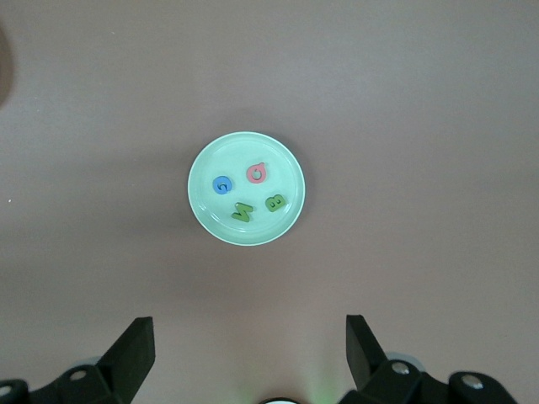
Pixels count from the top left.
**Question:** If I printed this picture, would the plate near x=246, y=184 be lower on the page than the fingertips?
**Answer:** No.

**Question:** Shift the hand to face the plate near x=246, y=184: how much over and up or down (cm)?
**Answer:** Left: 2.9 cm, up: 4.5 cm.

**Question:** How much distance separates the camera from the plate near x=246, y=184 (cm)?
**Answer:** 57.1 cm.

